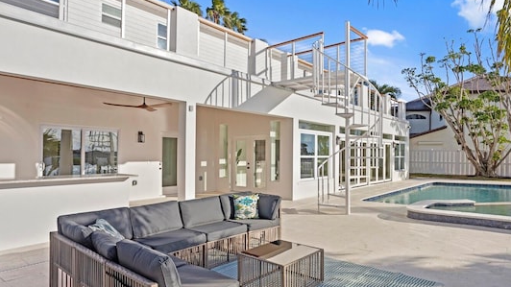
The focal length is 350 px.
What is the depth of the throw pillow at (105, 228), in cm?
371.6
